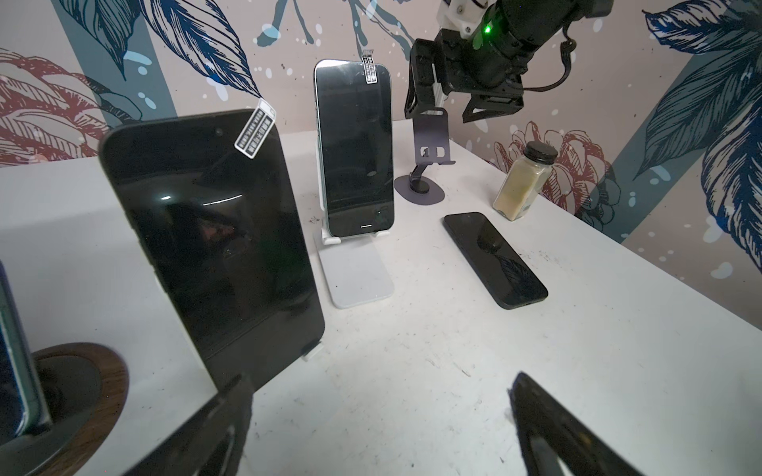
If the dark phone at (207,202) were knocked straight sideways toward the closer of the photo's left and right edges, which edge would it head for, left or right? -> left
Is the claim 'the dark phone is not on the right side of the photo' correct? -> yes
